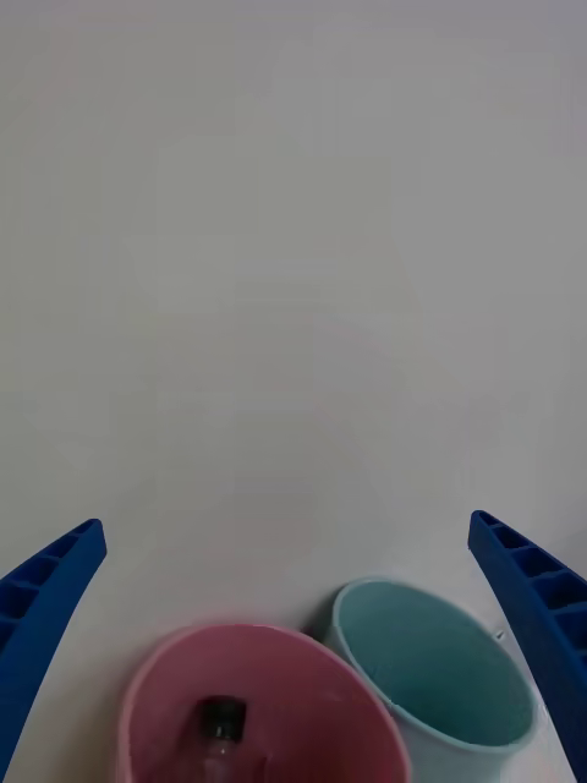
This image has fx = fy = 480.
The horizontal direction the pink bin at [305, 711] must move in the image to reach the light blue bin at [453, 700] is right.
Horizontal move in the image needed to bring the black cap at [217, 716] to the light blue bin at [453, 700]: right.
